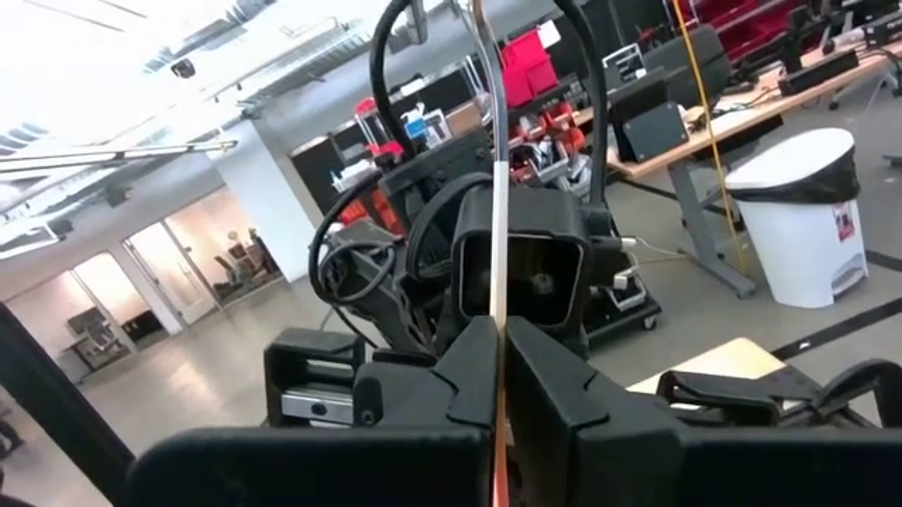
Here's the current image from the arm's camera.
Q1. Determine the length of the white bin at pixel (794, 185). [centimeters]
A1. It's about 64.1 cm long.

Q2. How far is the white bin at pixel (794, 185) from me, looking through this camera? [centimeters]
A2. Around 160.9 cm.

